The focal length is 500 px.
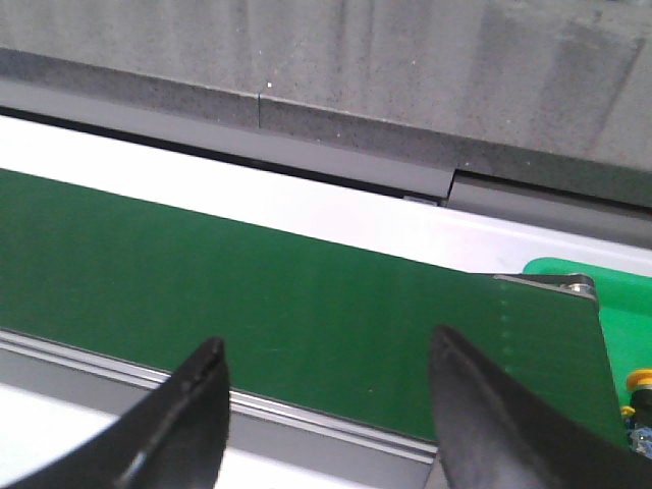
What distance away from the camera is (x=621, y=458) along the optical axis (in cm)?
6.4

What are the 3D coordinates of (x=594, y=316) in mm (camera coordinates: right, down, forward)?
(199, 61, 371)

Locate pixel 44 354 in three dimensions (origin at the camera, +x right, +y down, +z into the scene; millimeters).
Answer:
(-178, 78, 324)

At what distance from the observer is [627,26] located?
85.0cm

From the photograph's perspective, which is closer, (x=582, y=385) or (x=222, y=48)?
(x=582, y=385)

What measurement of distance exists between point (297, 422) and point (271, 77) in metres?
0.398

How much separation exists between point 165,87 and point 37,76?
0.527 feet

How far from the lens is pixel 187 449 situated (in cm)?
8.3

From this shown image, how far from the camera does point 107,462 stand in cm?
6.7

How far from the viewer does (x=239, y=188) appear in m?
0.569

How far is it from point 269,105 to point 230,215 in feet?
0.408

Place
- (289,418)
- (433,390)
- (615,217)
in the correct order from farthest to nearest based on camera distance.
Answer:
(615,217) → (289,418) → (433,390)

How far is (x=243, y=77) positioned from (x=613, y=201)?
42.3cm

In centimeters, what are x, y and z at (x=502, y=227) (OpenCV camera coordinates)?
(19.8, -0.6, 55.6)

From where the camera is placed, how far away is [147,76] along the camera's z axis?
0.548 metres

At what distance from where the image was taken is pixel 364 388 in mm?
308

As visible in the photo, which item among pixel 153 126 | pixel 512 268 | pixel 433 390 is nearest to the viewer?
pixel 433 390

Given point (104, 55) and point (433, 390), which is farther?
point (104, 55)

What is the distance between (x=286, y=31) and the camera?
27.07 inches

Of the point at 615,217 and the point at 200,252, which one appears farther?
the point at 615,217

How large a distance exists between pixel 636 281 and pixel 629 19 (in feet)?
2.122

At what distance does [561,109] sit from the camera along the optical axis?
57.7 centimetres

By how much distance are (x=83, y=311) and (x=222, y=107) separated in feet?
0.955
